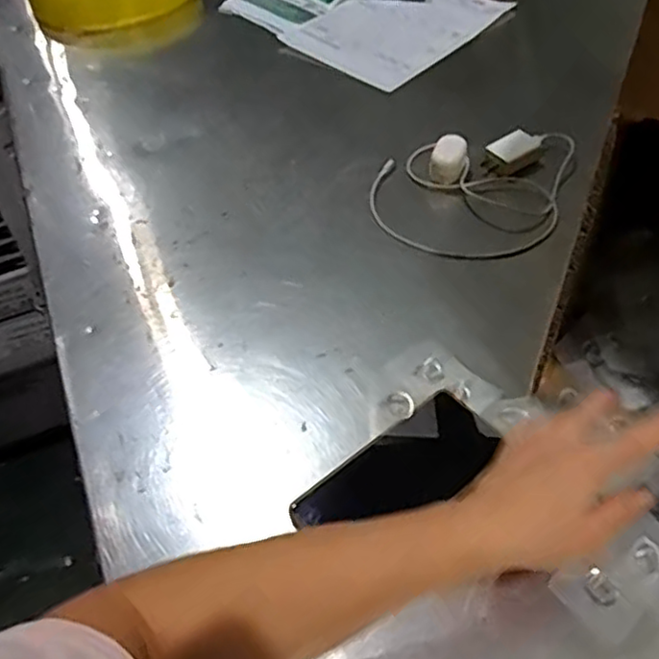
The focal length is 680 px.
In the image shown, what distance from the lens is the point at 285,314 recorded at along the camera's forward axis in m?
0.636

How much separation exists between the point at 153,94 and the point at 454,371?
0.587 m

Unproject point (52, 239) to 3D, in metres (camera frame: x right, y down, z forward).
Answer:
(-0.301, -0.097, 0.739)

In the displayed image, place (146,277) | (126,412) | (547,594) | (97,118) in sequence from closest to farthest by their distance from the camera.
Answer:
(547,594) → (126,412) → (146,277) → (97,118)

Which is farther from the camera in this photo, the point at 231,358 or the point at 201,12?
the point at 201,12

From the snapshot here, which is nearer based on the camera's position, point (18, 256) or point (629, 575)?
point (629, 575)

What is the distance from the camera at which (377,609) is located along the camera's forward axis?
362mm

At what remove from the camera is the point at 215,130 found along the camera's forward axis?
83.6 cm

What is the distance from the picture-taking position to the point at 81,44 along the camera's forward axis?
3.297 feet

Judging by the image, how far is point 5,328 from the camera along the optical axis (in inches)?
46.90

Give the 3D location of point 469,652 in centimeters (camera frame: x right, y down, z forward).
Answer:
(9.0, 20.9, 44.0)

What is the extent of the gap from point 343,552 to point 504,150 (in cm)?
54.0

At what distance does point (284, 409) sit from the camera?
22.35 inches

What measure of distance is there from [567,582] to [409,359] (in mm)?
213

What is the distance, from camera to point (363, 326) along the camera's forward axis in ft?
2.028

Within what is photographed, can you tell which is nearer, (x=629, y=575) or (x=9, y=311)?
(x=629, y=575)

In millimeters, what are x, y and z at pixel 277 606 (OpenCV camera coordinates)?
(-26, 137, 336)

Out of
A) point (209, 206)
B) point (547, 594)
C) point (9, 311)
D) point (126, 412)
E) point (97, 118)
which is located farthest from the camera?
point (9, 311)

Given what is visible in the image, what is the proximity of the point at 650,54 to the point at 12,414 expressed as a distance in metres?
1.322

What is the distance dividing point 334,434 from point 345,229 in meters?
0.247

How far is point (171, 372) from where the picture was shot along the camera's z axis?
59.8cm

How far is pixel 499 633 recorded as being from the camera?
44.6 centimetres

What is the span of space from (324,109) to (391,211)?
19.4 cm
